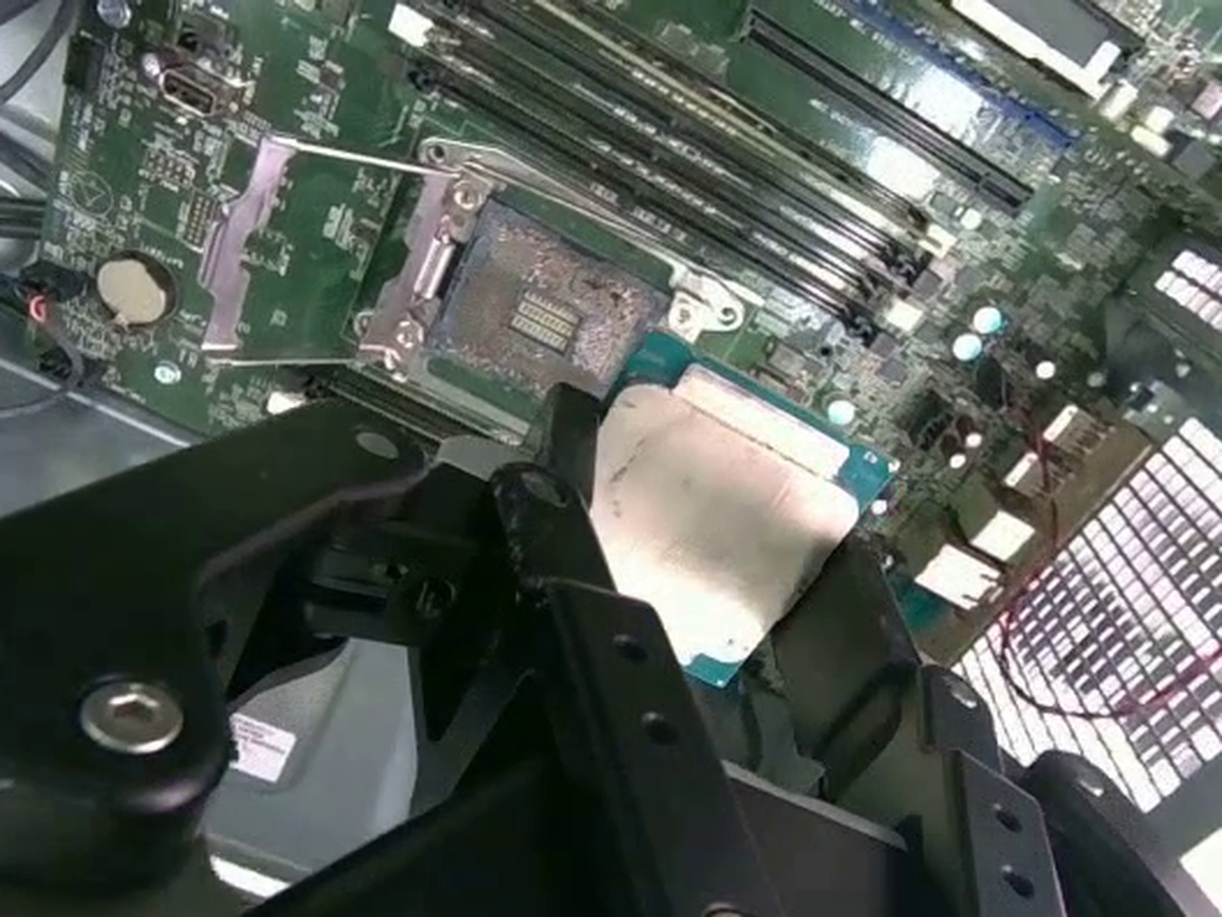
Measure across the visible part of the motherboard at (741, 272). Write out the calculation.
True size ~ 31.3 cm
Opposite edges: (82, 272), (1130, 272)
Size in pixels = 1130 - 82 = 1048 px
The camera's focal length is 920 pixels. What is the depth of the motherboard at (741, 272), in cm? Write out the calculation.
Depth = focal length * true size / size in pixels = 920 * 31.3 / 1048 = 27.5 cm
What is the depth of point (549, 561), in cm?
10.0
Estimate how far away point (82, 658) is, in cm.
6.4
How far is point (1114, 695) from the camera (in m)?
0.23
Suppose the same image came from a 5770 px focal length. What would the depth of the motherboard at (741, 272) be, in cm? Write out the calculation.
Depth = focal length * true size / size in pixels = 5770 * 31.3 / 1048 = 172.3 cm
